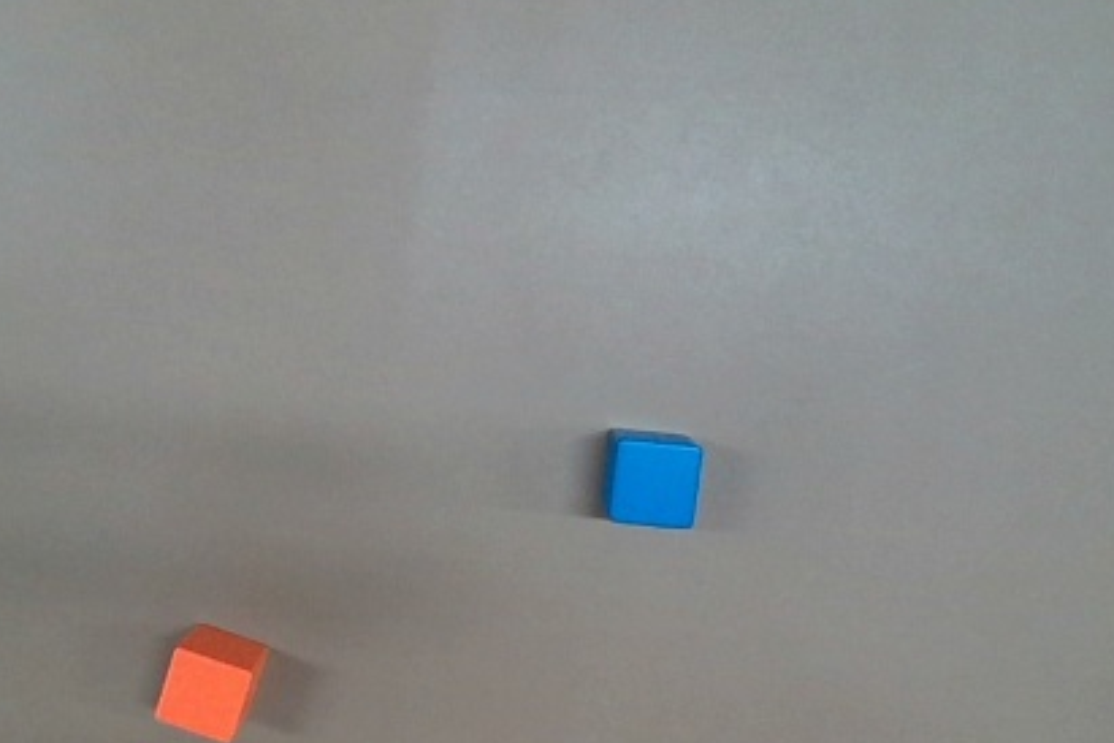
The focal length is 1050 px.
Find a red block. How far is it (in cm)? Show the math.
Position in the image: (215, 663)
Opposite edges: (194, 730), (228, 633)
Size in pixels = √((228 − 194)² + (730 − 633)²) = 103 px
Physical size ≈ 6.3 cm
Depth = focal length × physical size / size in pixels = 1050 × 6.3 / 103 = 64.2 cm
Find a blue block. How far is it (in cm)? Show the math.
Position in the image: (654, 470)
Opposite edges: (609, 475), (698, 484)
Size in pixels = √((698 − 609)² + (484 − 475)²) = 89 px
Physical size ≈ 5.1 cm
Depth = focal length × physical size / size in pixels = 1050 × 5.1 / 89 = 60.2 cm
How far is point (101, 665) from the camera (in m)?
0.684
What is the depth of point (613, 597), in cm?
66.8
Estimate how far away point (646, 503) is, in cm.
60.7
